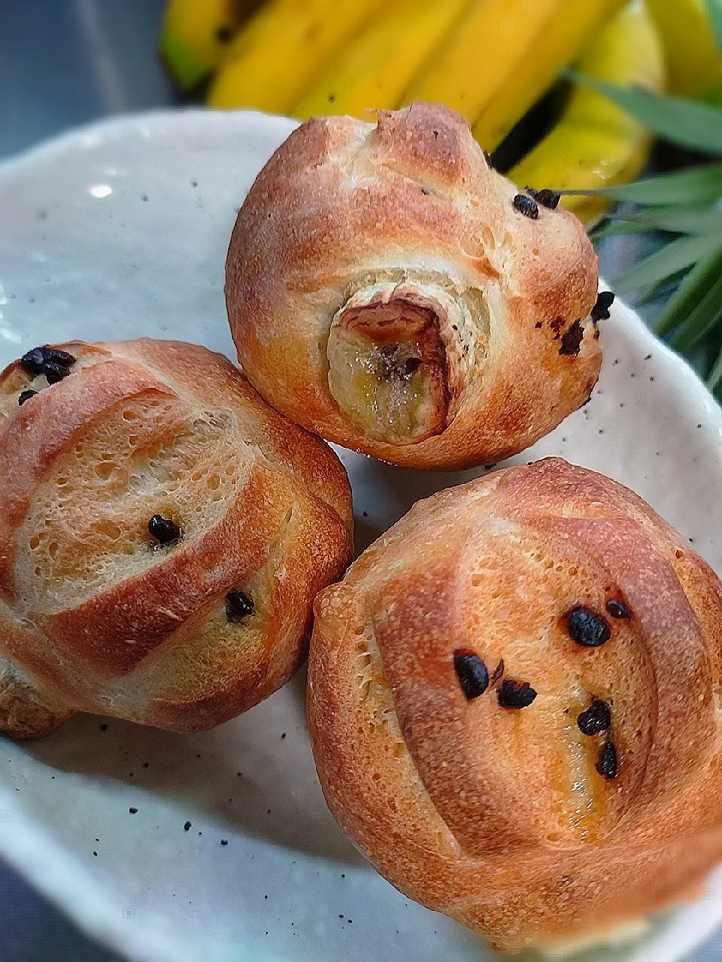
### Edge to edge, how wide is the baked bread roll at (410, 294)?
It measures about 3.2 inches.

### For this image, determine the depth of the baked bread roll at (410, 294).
The depth is 8.9 inches.

